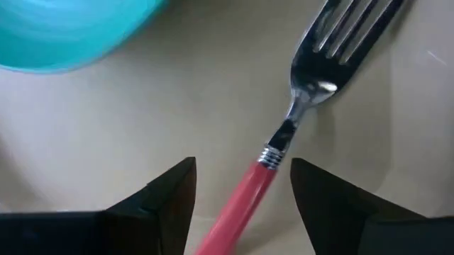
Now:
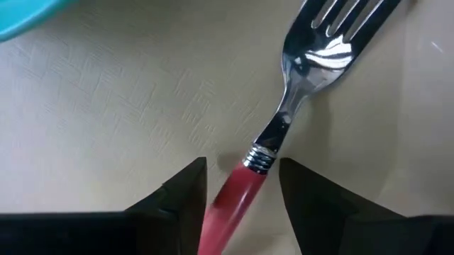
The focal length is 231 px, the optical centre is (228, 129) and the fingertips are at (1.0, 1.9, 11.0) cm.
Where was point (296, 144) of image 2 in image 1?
[305, 146]
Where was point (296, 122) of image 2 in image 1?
[303, 127]
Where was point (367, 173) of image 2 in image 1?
[368, 169]
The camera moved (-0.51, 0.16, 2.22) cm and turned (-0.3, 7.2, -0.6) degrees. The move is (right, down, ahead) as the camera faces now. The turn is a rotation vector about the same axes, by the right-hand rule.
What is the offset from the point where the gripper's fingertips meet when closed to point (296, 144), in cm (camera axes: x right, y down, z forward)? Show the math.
Same point in image 1: (305, 146)
Lens distortion: small
Without the rotation = (305, 146) rotated by (0.3, -7.2, 0.6) degrees = (274, 145)
Disparity in x = 274 - 296 = -22 px
Pixels from centre = 274 - 228 = 46 px
Depth = (focal length · move right - pixels from centre · move ahead) / disparity = (231 · (-0.51) - 46 · 2.22) / (-22) = (-117.81 - 102.12) / (-22) = -219.93 / (-22) = 10.0 cm
Right of the camera = (x - centre x) · depth / focal length = (296 - 228) · 10.0 / 231 = 2.9 cm
Down from the camera = (y - centre y) · depth / focal length = (144 - 129) · 10.0 / 231 = 0.6 cm
From the fingertips = (right, down, depth) - fingertips = (2.9, 0.6, 10.0) - (1.0, 1.9, 11.0) = (1.9, -1.3, -1.0) cm
Is that point where the fingertips would close? maybe
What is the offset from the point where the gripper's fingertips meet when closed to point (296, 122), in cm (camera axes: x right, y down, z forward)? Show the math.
Same point in image 1: (303, 127)
Lens distortion: small
Without the rotation = (303, 127) rotated by (0.3, -7.2, 0.6) degrees = (272, 126)
Disparity in x = 272 - 296 = -24 px
Pixels from centre = 272 - 228 = 44 px
Depth = (focal length · move right - pixels from centre · move ahead) / disparity = (231 · (-0.51) - 44 · 2.22) / (-24) = (-117.81 - 97.68) / (-24) = -215.49 / (-24) = 9.0 cm
Right of the camera = (x - centre x) · depth / focal length = (296 - 228) · 9.0 / 231 = 2.6 cm
Down from the camera = (y - centre y) · depth / focal length = (122 - 129) · 9.0 / 231 = -0.3 cm
From the fingertips = (right, down, depth) - fingertips = (2.6, -0.3, 9.0) - (1.0, 1.9, 11.0) = (1.6, -2.2, -2.0) cm
Is that point where the fingertips would close? no
